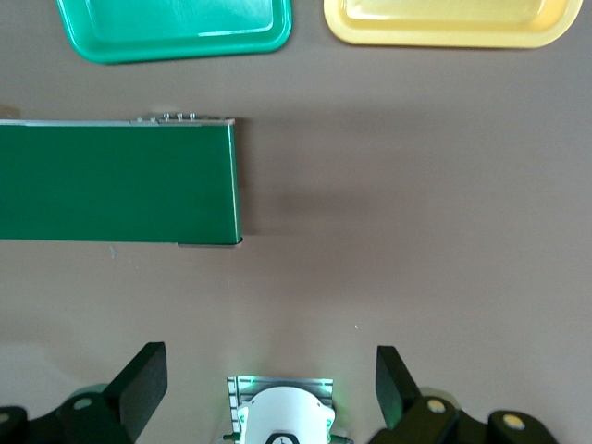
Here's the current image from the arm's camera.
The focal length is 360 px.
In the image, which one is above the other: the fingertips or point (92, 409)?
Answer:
the fingertips
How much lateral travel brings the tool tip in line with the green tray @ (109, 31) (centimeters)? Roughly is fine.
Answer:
left: 21
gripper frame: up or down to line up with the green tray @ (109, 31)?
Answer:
up
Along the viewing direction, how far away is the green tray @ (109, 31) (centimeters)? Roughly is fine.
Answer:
41
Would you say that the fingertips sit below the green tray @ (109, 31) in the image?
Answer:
yes
